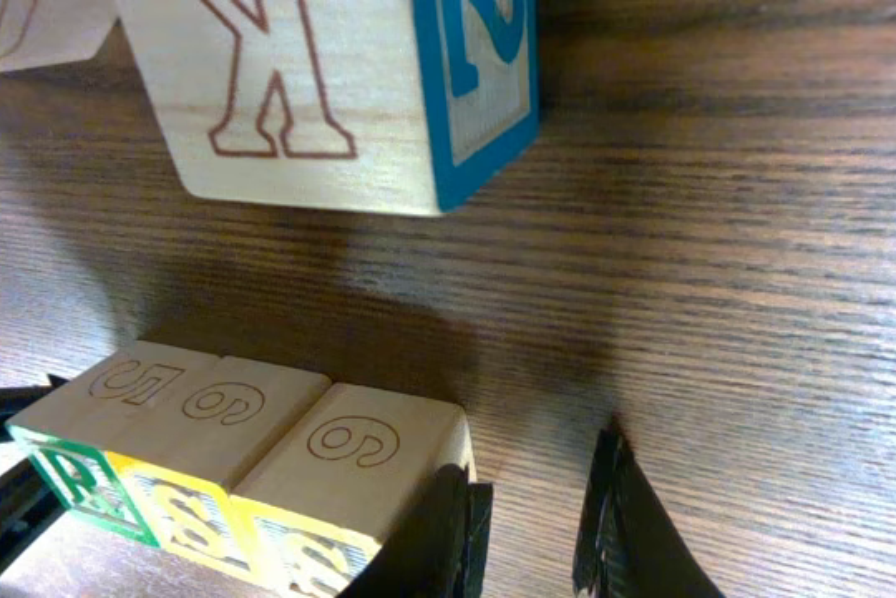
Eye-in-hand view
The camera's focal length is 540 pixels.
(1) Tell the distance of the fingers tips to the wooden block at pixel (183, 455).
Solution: About 58 mm
